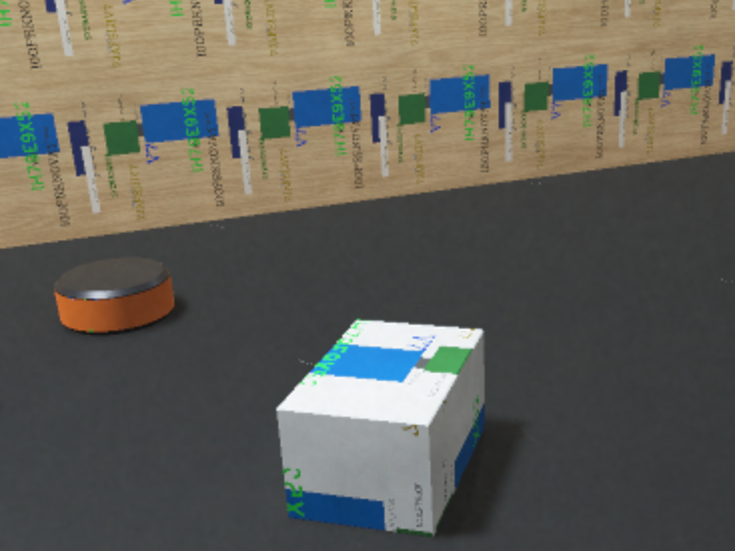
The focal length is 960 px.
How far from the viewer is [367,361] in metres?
0.516

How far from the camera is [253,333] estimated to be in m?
0.726

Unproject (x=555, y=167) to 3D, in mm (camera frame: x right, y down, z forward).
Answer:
(246, -141, 1248)

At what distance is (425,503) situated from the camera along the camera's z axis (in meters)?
0.463

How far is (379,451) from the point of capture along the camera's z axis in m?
0.461

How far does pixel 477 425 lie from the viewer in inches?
21.60

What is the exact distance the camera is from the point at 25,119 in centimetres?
103.9

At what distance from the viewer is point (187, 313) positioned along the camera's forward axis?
30.40 inches

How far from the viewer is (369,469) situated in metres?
0.467

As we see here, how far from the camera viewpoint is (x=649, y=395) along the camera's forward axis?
23.34 inches

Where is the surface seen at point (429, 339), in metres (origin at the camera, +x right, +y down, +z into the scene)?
(0.035, 0.036, 0.538)
